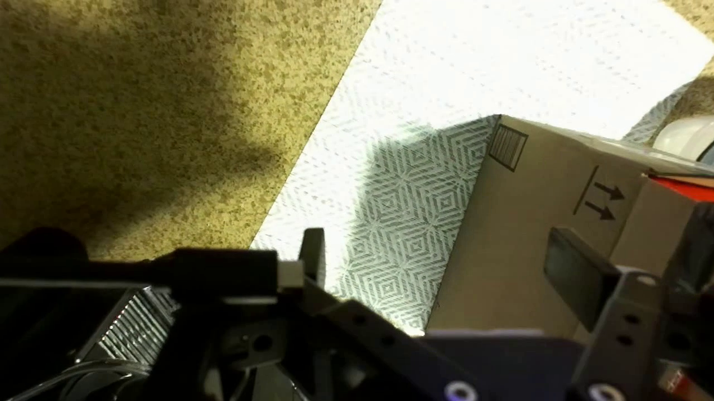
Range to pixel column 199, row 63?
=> approx. 412 mm
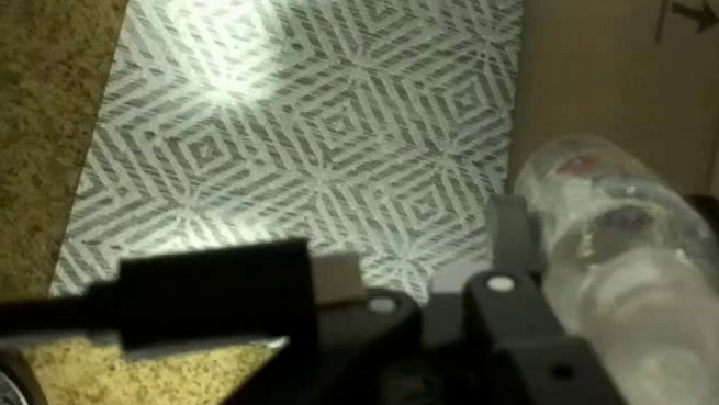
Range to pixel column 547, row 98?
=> approx. 374 mm
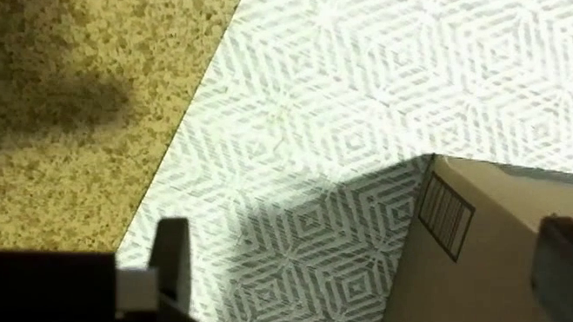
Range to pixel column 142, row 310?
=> approx. 109 mm
